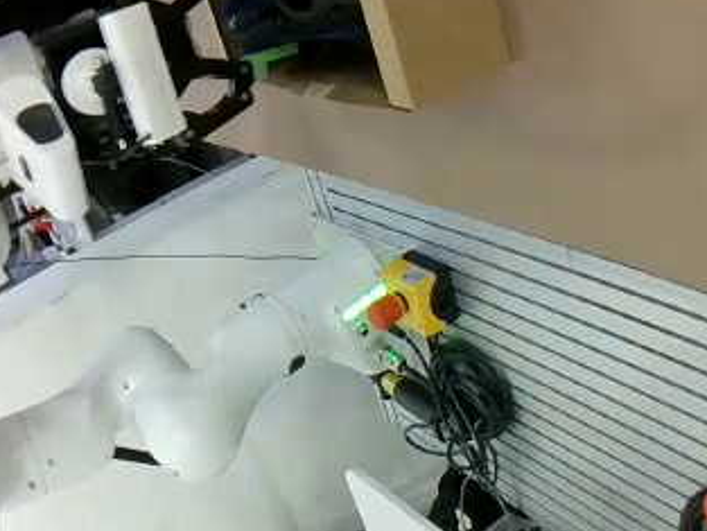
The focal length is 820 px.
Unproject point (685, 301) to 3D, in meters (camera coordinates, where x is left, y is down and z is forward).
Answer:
(-0.287, 0.028, 0.671)

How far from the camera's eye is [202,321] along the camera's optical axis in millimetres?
2170

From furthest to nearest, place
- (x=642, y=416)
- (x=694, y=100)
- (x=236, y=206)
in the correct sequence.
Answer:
(x=236, y=206), (x=642, y=416), (x=694, y=100)

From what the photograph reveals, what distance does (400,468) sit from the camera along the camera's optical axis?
8.292 ft

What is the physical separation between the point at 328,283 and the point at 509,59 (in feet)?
2.014

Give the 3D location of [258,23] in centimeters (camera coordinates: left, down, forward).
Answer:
(6.8, -17.5, 57.3)

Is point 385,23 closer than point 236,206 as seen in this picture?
Yes

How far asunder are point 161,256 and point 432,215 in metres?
1.313

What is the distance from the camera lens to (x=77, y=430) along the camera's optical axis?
0.944 m

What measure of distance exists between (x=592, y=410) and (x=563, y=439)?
3.75 inches

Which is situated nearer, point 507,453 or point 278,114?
point 278,114

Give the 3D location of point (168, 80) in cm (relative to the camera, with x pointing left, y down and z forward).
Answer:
(10.2, -10.3, 43.8)

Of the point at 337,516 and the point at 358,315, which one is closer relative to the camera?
the point at 358,315

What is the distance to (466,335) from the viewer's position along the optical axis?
1.025m

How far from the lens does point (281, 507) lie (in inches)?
97.00

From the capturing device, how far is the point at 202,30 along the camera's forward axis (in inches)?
34.75

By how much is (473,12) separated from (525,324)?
49.3cm

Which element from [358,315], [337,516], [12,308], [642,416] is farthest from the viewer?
[337,516]

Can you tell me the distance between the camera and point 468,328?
1.018 metres

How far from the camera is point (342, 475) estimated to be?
2.525m

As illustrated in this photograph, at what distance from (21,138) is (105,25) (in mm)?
85

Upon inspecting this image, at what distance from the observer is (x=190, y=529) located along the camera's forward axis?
2324 millimetres

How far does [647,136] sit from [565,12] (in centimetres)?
8.5
